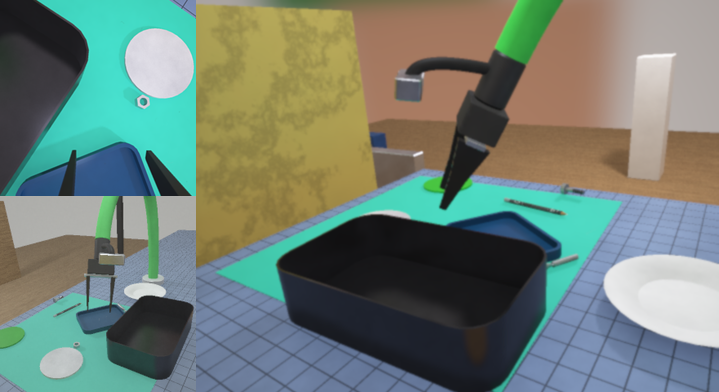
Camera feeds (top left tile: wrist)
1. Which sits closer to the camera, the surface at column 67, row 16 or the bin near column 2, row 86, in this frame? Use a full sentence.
Looking at the surface at column 67, row 16 and the bin near column 2, row 86, the camera sits closer to the bin near column 2, row 86.
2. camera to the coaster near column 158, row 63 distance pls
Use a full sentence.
Relative to the camera, the coaster near column 158, row 63 sits at a depth of 231 millimeters.
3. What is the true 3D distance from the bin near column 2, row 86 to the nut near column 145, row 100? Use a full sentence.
distance from the bin near column 2, row 86 to the nut near column 145, row 100 is roughly 180 millimeters
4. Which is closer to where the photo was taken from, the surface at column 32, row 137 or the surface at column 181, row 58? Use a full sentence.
Of the surface at column 32, row 137 and the surface at column 181, row 58, the lower depth value goes to the surface at column 32, row 137.
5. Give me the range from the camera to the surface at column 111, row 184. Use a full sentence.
Measured from the camera, the surface at column 111, row 184 is 196 millimeters away.
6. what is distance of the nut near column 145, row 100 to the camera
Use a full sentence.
Measured from the camera, the nut near column 145, row 100 is 219 millimeters away.
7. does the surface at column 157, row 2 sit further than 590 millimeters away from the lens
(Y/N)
N.
